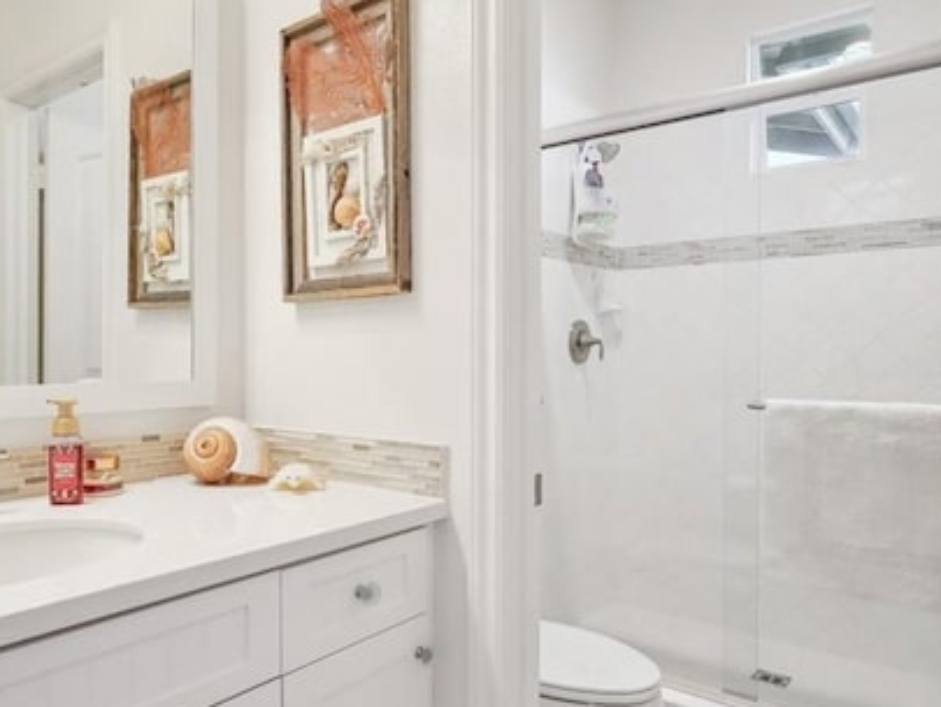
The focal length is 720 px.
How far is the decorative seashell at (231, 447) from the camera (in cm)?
144.7
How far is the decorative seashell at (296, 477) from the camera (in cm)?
137.4
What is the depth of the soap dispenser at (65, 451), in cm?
125.4
